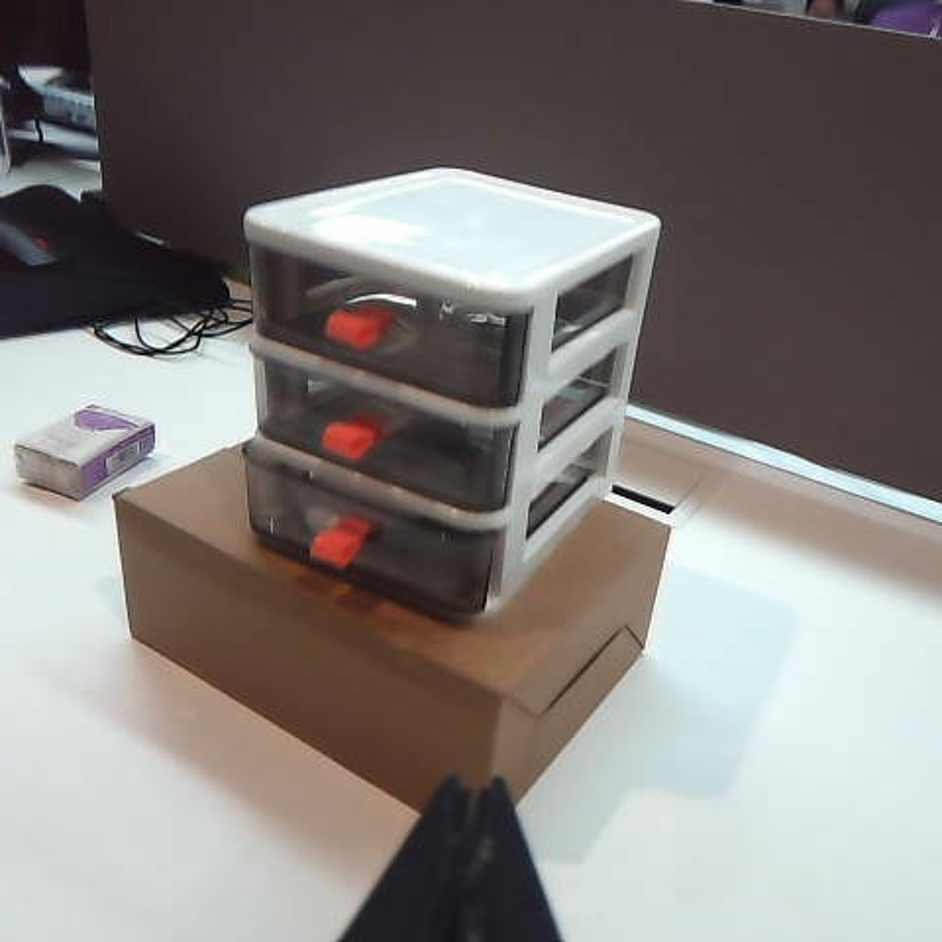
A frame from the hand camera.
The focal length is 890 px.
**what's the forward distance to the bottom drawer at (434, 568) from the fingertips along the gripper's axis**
0.242 metres.

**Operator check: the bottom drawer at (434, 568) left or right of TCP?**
Left.

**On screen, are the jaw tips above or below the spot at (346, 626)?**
Below.

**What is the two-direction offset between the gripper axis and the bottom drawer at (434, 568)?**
Left by 0.051 metres / down by 0.156 metres.

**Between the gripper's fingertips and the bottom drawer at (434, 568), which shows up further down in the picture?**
The gripper's fingertips.

